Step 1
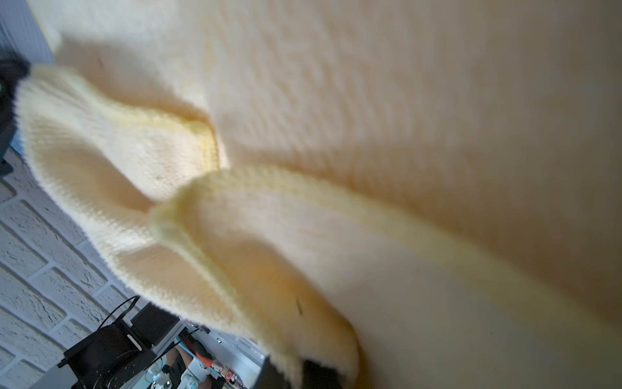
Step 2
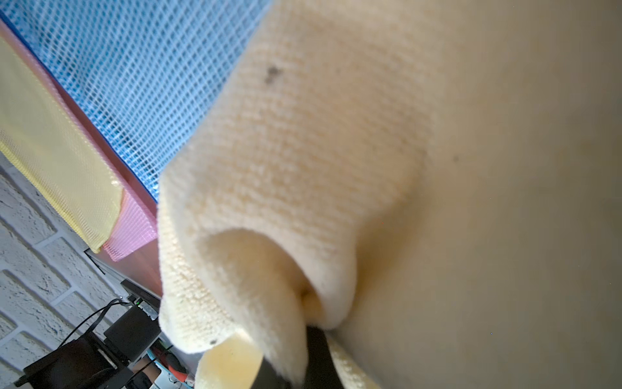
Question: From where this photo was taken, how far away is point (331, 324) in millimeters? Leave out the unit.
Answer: 81

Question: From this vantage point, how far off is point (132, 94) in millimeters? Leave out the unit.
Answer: 97

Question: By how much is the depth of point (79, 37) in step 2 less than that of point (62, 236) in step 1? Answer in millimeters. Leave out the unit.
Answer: 414

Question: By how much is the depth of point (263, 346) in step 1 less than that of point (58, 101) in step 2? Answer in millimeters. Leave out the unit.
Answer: 57

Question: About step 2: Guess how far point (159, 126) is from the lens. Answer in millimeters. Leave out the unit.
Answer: 99

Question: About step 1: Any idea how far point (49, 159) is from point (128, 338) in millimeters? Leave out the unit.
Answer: 440

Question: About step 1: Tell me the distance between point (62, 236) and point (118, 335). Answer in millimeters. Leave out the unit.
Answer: 310

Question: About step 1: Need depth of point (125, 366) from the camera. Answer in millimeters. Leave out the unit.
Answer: 351

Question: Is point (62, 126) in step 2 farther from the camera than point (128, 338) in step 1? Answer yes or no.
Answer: No

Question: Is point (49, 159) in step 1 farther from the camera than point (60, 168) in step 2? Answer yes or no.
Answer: No

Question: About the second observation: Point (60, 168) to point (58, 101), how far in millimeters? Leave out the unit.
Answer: 115

